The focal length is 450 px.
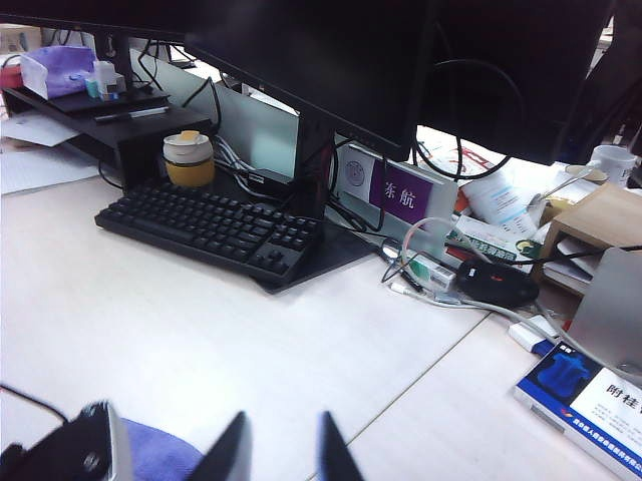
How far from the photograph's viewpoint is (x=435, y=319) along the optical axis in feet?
2.117

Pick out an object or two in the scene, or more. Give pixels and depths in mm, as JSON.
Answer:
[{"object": "black keyboard", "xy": [212, 228], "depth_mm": 722}, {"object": "purple sign", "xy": [400, 195], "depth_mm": 708}, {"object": "yellow cup", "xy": [188, 161], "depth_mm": 800}]

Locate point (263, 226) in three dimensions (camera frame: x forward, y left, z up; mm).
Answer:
(723, 101, 19)

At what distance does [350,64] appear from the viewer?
486 millimetres

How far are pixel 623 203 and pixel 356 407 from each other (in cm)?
50.1

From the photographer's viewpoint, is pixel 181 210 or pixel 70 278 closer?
pixel 70 278

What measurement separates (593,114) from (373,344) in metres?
1.441

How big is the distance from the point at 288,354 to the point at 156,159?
1.615ft

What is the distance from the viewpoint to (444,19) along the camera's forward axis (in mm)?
634

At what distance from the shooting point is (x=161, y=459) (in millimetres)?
401

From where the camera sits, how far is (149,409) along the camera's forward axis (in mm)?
492

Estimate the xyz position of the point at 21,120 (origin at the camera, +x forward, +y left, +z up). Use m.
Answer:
(0.981, 0.655, 0.254)

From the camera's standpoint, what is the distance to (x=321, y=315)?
63.5cm

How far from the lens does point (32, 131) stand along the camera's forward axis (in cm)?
95.1

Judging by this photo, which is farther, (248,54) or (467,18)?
(248,54)

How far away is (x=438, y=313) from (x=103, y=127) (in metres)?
0.670

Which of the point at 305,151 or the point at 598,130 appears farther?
the point at 598,130

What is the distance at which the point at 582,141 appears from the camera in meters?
1.631
